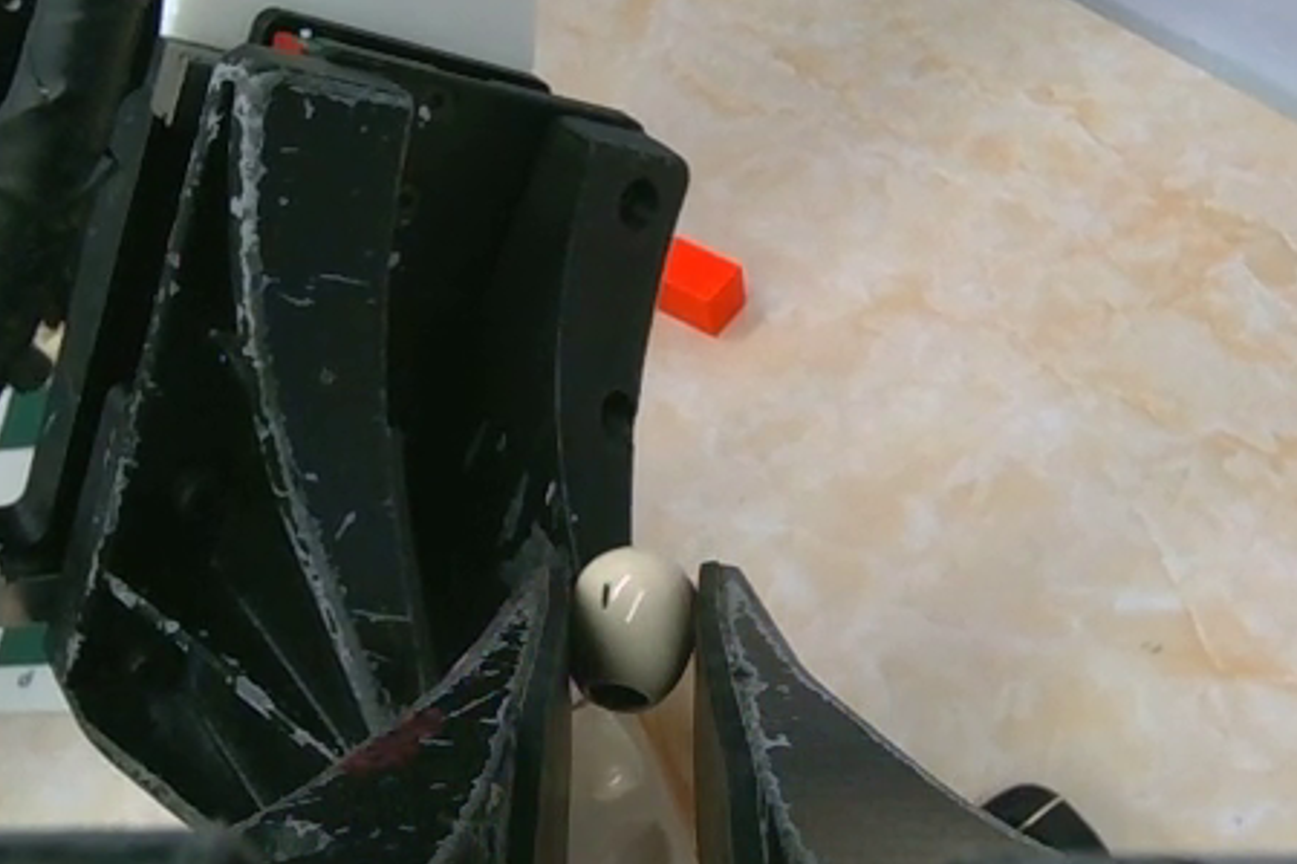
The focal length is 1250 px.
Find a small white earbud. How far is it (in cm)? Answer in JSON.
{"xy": [634, 588], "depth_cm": 13.8}
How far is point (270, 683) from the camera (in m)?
0.168
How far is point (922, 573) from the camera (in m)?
0.481
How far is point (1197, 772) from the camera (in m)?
0.424
